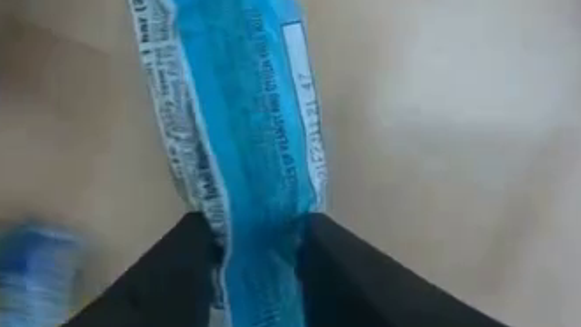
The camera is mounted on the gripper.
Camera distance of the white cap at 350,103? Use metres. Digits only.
no white cap in view
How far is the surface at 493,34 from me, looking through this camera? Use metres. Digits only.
0.128
